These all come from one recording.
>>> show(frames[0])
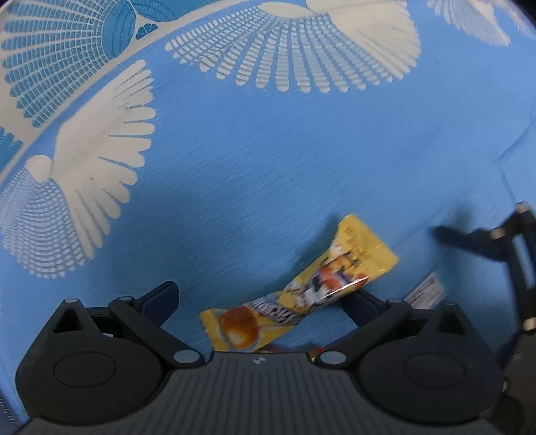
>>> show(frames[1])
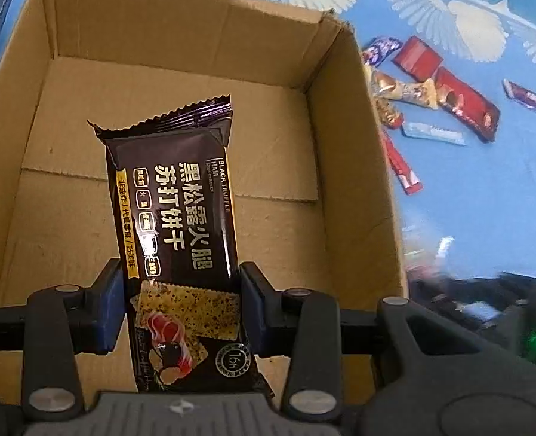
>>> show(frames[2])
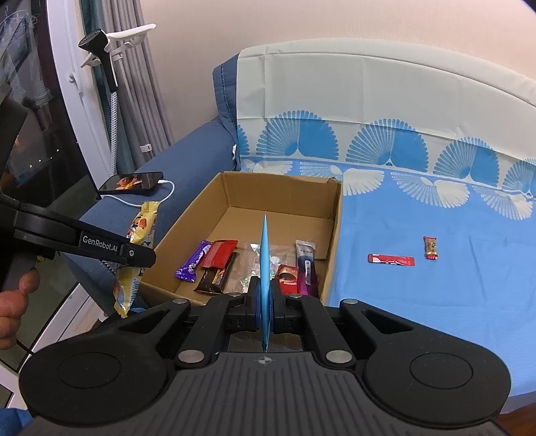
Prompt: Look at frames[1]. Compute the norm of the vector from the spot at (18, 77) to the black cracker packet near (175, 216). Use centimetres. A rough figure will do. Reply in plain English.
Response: The segment joining the spot at (18, 77) and the black cracker packet near (175, 216) has a length of 25 cm.

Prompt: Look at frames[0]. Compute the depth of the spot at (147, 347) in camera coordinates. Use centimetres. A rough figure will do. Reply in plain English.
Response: The depth of the spot at (147, 347) is 6 cm.

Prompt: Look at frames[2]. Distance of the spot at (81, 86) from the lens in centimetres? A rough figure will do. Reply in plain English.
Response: The spot at (81, 86) has a depth from the camera of 78 cm.

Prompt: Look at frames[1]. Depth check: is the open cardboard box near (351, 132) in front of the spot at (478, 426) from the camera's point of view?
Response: no

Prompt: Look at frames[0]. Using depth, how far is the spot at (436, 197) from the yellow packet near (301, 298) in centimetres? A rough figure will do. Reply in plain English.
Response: From the spot at (436, 197) to the yellow packet near (301, 298) it is 11 cm.

